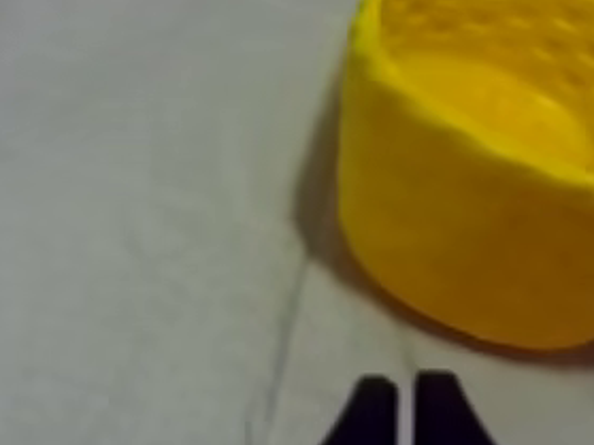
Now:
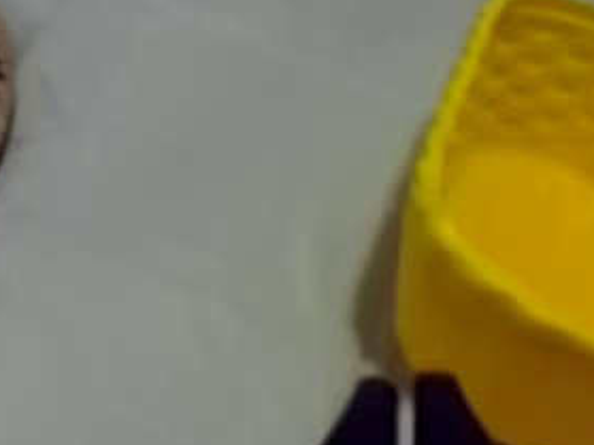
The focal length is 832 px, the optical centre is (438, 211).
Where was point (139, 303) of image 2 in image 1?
[64, 213]
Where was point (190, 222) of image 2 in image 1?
[115, 133]
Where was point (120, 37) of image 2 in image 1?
out of view
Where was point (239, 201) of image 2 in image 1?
[165, 111]
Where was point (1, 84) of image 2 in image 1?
out of view
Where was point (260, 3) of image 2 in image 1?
out of view
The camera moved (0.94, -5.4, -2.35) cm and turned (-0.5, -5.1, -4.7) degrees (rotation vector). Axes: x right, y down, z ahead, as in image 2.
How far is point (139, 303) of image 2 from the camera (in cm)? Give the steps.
In image 1: (64, 213)
Lens distortion: too large to triangulate
Depth ~ 35.0 cm
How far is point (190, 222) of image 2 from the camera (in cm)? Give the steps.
In image 1: (115, 133)
Lens distortion: too large to triangulate
Depth ~ 38.7 cm
